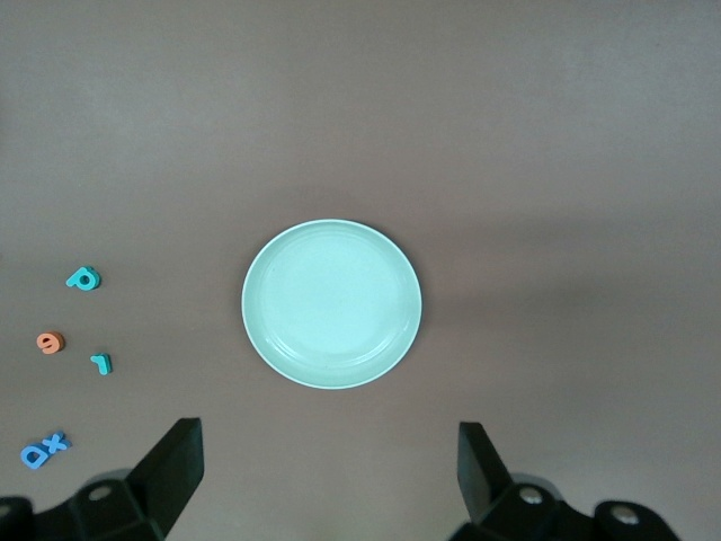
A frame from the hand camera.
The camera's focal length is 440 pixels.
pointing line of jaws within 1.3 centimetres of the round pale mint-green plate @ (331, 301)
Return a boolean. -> False
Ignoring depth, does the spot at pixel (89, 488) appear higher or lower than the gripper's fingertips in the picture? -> Lower.
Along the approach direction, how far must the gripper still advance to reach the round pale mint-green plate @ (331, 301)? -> Approximately 337 millimetres.
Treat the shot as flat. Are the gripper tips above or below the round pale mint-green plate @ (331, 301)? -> Below.
